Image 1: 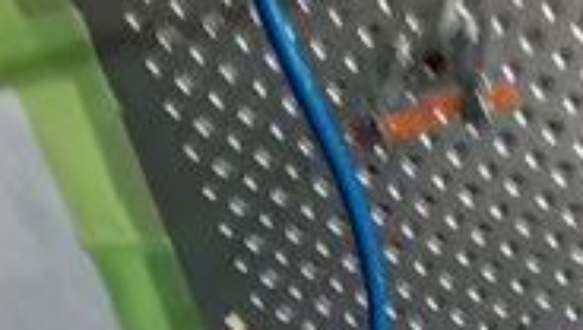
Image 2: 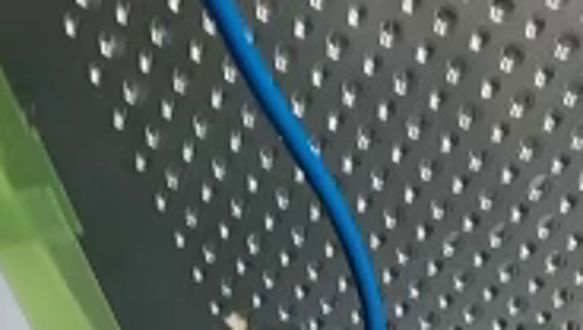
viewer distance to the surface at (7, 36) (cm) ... 36.5
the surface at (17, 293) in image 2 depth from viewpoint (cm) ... 43.6
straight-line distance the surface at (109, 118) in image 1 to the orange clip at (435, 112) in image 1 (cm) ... 13.9
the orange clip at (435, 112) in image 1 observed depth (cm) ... 38.7
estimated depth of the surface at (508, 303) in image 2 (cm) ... 41.0
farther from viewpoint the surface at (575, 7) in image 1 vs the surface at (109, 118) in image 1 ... surface at (109, 118) in image 1
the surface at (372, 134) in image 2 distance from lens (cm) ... 37.5
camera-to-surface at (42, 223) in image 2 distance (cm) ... 41.2
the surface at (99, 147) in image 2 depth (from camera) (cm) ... 38.8
